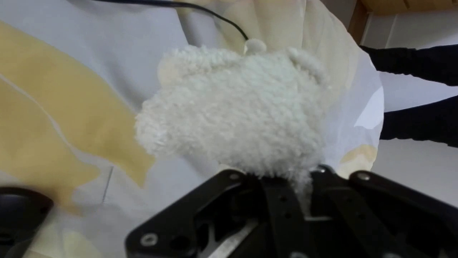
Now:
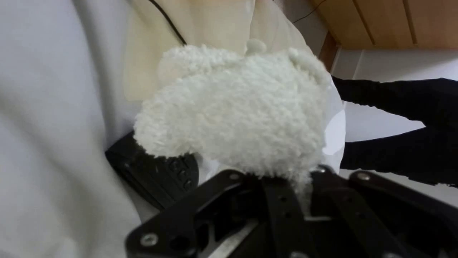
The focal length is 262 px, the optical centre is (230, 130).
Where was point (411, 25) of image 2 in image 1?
out of view
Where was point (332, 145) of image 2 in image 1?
[372, 120]
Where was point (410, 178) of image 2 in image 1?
[449, 145]
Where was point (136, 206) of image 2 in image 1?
hidden
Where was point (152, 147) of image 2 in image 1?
moved
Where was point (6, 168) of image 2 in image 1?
[158, 159]
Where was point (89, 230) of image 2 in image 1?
hidden
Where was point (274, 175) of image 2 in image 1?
on the gripper
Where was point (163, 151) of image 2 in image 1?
moved
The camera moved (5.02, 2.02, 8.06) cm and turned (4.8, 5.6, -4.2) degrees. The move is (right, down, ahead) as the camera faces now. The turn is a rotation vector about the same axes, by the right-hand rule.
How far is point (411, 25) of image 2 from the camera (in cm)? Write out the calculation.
Match in image 1: out of view, so can't triangulate
Depth ≈ 140.5 cm
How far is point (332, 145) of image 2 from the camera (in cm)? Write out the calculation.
Match in image 1: (372, 120)
Lens distortion: small
Without the rotation = (372, 120) rotated by (-4.8, -5.6, 4.2) degrees = (340, 151)
Disparity in x = 340 − 332 = 8 px, too small to triangulate
Depth ≈ 55.7 cm
